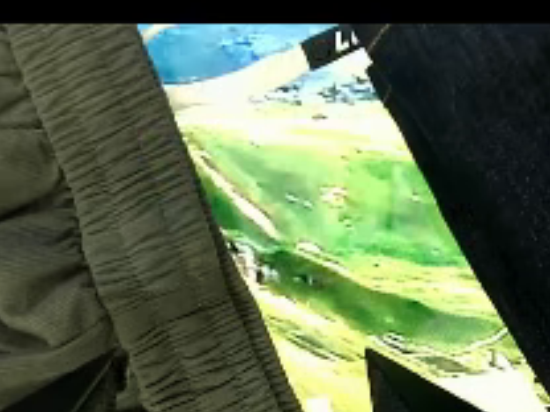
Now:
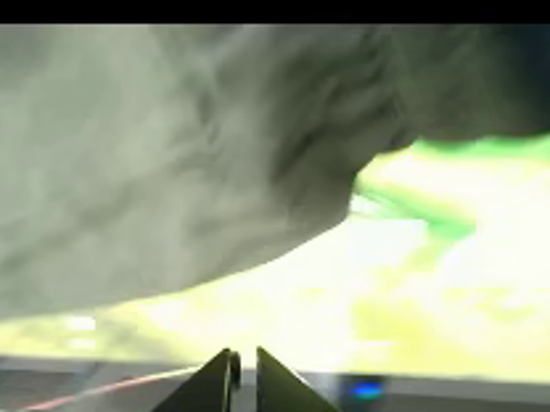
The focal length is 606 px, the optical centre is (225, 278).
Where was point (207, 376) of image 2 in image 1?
on the gripper
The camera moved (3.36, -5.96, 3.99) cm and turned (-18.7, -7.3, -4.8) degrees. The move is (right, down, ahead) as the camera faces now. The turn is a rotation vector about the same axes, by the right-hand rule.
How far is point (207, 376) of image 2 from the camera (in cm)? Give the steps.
Same point in image 1: it moves with the camera, so can't triangulate
Estimated depth ≈ 17.0 cm
